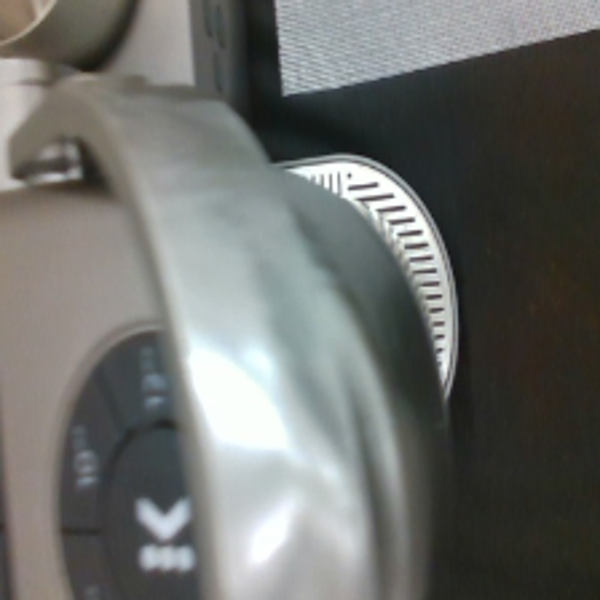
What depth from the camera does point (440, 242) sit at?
0.423m

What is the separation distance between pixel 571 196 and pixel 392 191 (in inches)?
4.60

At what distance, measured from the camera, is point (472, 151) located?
43.9cm

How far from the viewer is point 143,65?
0.333 m

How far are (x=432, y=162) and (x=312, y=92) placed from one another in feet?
0.290

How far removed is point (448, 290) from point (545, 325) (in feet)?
0.226

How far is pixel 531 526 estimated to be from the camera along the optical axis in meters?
0.444

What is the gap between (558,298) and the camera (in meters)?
0.435

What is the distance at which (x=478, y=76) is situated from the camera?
1.433 feet

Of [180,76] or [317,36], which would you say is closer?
[180,76]

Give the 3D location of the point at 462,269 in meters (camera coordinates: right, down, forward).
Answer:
(0.102, -0.014, 0.443)

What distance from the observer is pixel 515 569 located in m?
0.447

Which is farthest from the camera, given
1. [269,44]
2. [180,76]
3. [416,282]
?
[269,44]

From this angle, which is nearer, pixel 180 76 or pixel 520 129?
pixel 180 76

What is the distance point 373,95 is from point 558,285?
0.148 m

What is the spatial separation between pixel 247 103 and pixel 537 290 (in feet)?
0.687

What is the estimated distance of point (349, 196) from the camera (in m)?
0.431

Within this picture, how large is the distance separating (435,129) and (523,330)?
0.351 feet

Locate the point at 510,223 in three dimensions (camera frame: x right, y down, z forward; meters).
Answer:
(0.133, -0.034, 0.438)

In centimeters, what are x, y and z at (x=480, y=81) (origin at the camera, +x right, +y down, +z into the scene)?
(11.3, -9.6, 43.7)

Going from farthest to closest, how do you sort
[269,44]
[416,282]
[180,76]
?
[269,44], [416,282], [180,76]

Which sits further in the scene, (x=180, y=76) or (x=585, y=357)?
(x=585, y=357)

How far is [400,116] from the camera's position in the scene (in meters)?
0.445
